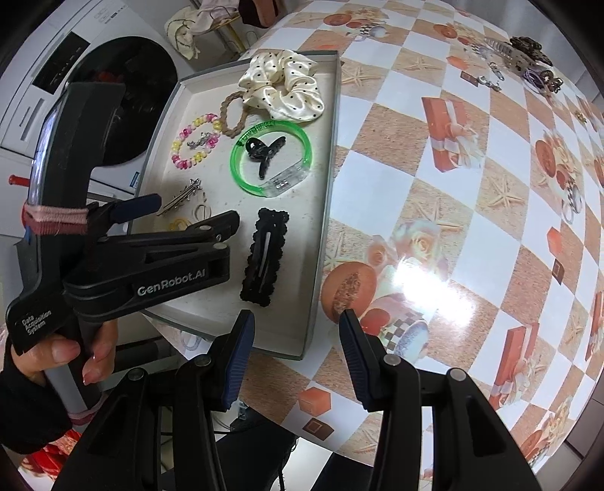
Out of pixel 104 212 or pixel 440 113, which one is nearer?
pixel 104 212

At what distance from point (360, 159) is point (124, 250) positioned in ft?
0.630

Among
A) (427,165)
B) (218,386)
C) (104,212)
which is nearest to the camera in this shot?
(218,386)

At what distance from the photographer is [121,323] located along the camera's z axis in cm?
67.9

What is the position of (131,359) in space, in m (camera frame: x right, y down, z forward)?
(-0.616, 0.379, 0.647)

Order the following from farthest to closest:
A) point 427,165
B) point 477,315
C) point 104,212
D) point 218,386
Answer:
point 427,165 → point 477,315 → point 104,212 → point 218,386

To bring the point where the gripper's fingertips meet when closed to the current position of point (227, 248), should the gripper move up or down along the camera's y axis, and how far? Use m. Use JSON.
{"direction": "up", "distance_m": 0.041}

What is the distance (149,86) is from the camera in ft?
1.777

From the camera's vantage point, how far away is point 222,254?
0.114m

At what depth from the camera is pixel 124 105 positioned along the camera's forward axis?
50.6 cm

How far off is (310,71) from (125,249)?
0.219m

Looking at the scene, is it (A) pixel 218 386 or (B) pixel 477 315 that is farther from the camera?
(B) pixel 477 315

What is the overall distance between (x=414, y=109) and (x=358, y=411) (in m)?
0.296

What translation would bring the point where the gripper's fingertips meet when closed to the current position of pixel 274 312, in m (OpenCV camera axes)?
(-0.020, 0.010, 0.067)

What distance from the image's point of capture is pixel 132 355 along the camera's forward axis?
66.1cm

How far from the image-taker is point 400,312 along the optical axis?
172 millimetres

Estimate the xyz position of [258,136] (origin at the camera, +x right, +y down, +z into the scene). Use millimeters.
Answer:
(-38, -121, 208)

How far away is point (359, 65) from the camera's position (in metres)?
0.196

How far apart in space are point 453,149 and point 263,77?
195 millimetres

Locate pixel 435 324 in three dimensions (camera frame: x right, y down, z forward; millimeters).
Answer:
(116, 55, 163)

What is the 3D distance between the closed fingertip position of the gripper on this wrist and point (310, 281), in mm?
64

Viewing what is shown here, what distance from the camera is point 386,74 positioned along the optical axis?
0.617ft

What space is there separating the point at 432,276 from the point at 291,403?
169mm

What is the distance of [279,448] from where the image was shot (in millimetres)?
296

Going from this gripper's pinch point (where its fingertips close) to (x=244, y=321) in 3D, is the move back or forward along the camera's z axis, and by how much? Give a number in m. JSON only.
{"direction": "back", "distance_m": 0.024}

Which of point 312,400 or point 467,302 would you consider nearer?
point 467,302

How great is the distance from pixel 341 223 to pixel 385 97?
14.9cm
